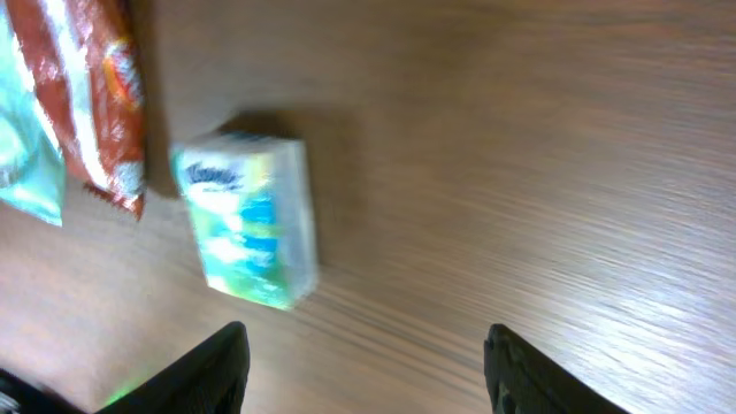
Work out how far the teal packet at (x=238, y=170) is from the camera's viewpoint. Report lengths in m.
Close to 0.144 m.
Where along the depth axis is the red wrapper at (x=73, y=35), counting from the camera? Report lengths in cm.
Its depth is about 15.4 cm.
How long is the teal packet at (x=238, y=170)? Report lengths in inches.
Maybe 3.1 in.
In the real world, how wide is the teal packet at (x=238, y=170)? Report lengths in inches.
2.1 in wide.
